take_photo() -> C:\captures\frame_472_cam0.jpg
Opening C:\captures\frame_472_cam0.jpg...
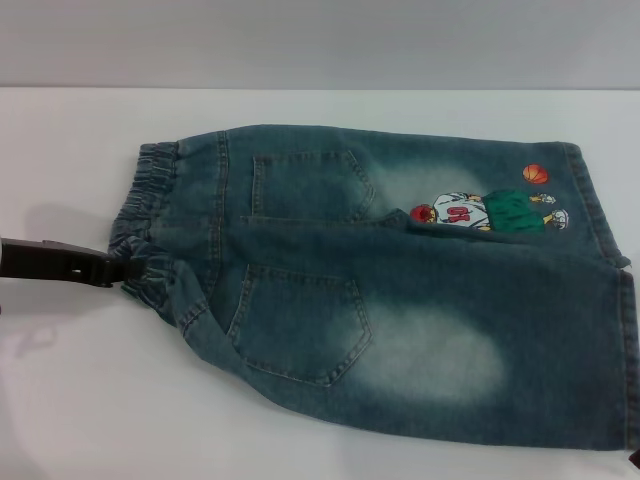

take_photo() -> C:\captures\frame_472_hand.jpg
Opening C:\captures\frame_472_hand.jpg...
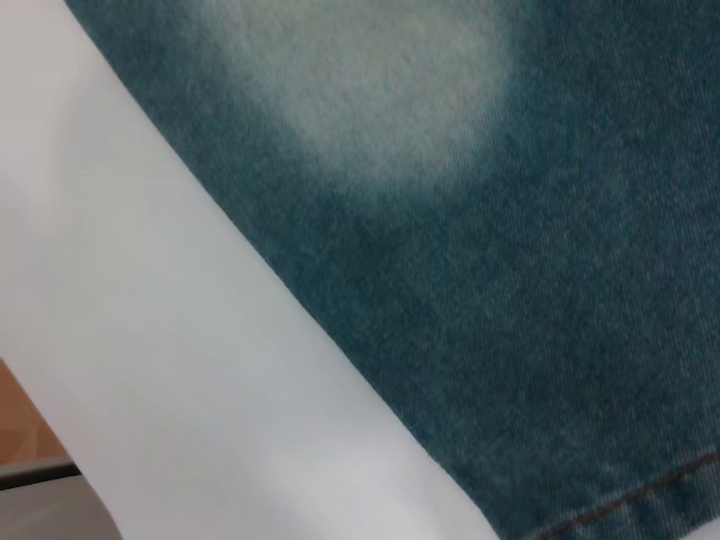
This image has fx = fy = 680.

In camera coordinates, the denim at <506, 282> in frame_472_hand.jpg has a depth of 8 inches.
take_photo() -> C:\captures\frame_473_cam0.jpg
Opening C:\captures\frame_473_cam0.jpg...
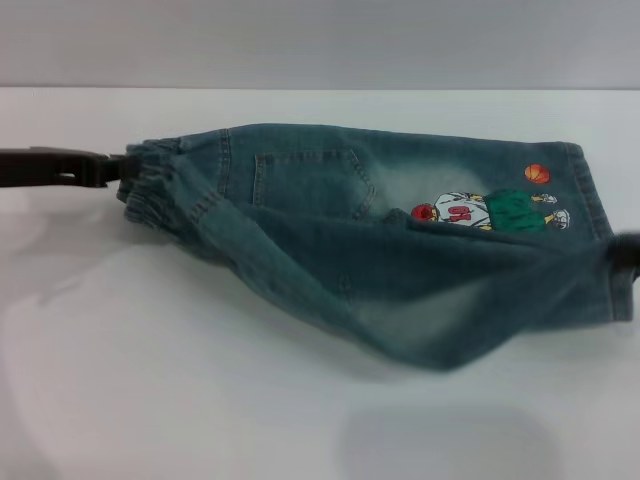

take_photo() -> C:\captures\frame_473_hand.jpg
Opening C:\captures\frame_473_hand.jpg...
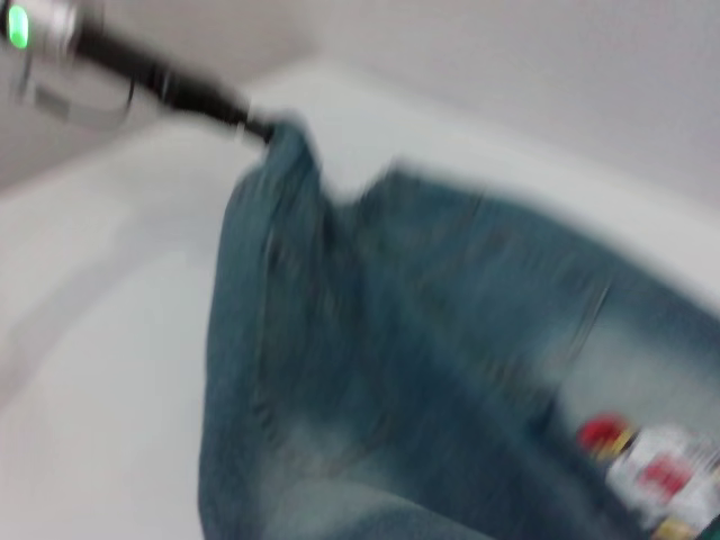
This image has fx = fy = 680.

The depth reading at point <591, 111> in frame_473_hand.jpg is 23 inches.
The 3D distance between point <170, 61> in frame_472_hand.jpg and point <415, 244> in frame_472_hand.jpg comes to 5 inches.
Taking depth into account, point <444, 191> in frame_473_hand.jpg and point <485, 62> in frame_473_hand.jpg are 6 inches apart.
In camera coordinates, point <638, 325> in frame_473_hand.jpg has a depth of 18 inches.
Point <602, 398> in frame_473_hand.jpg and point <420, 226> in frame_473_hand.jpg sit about 9 inches from each other.
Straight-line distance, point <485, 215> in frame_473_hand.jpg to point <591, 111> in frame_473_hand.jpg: 5 inches.
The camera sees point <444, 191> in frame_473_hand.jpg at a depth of 24 inches.
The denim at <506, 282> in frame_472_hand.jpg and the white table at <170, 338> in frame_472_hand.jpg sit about 5 inches from each other.
